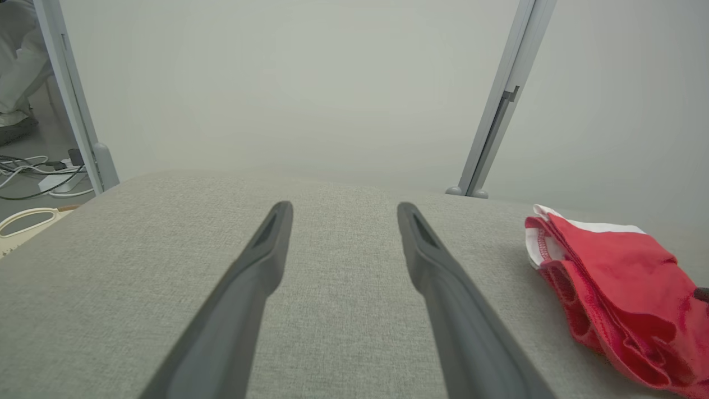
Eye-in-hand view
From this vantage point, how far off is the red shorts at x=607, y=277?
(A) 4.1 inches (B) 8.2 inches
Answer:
B
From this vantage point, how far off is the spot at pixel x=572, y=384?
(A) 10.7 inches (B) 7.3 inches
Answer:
B
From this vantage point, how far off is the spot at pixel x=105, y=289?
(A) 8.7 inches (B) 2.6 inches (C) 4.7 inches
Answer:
A
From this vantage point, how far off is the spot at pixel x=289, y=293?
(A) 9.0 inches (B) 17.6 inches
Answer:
A
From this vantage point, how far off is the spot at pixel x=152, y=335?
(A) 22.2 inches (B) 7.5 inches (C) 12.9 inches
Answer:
B
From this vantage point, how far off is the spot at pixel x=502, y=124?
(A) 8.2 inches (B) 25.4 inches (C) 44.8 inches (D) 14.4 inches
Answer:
B
